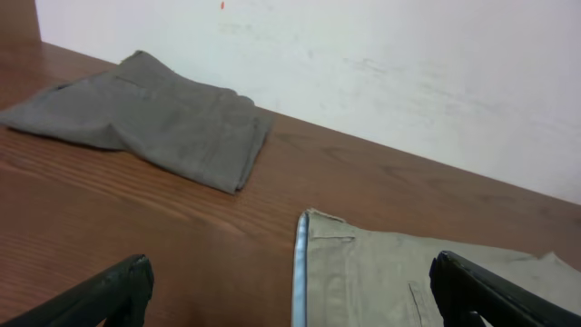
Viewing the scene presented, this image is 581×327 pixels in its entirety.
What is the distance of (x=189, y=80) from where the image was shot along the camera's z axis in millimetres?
551

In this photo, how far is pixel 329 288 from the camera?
0.940ft

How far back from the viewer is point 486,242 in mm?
433

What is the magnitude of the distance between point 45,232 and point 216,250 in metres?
0.149

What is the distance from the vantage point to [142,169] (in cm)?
35.9

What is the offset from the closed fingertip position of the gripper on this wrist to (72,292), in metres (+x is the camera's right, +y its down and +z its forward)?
(-0.050, -0.004, -0.028)

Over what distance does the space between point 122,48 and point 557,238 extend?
87.4 centimetres

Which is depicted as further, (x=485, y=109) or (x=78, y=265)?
(x=485, y=109)

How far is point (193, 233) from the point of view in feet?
0.992

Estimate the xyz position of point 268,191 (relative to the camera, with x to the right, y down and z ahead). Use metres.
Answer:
(-0.033, 0.036, 0.393)

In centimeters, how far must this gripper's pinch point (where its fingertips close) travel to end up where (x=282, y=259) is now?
22.1

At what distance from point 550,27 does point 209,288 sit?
2.107 feet

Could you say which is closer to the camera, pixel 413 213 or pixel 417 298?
pixel 417 298

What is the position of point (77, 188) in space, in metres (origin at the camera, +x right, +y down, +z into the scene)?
(-0.228, 0.026, 0.308)

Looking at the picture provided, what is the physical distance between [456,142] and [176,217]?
1.806ft

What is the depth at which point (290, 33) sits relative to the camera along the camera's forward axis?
0.529m

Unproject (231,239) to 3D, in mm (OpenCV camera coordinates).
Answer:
(-65, 79, 310)

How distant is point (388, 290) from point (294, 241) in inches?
4.30

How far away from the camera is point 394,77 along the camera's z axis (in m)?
0.549

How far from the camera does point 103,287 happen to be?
2.82 inches

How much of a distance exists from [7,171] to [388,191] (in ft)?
1.593

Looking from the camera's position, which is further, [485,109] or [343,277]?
[485,109]

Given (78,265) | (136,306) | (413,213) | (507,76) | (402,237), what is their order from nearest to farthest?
(136,306) < (78,265) < (402,237) < (413,213) < (507,76)

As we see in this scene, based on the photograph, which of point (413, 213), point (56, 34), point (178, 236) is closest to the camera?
point (178, 236)

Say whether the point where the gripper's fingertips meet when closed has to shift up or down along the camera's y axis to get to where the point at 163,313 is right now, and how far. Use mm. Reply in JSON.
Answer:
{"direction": "down", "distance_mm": 84}

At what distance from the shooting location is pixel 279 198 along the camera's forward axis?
1.267 ft

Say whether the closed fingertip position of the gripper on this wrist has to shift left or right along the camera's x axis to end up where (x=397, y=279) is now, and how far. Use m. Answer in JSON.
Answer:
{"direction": "right", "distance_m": 0.112}
